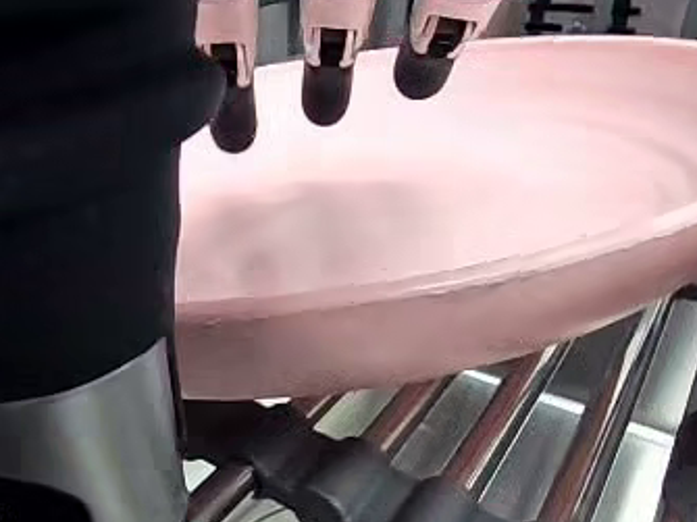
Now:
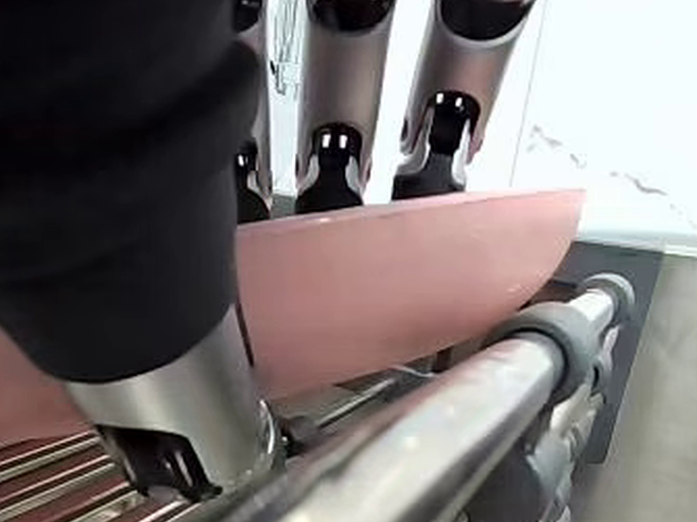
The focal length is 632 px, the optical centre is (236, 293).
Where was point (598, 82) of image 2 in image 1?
out of view
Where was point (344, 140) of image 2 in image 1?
moved
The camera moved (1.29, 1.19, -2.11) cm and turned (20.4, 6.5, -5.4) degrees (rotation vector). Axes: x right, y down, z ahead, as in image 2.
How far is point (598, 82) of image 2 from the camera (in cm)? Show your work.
Same point in image 1: out of view, so can't triangulate
Depth ≈ 37.2 cm
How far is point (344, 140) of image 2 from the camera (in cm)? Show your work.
Same point in image 1: it moved, so can't triangulate
Depth ≈ 14.0 cm
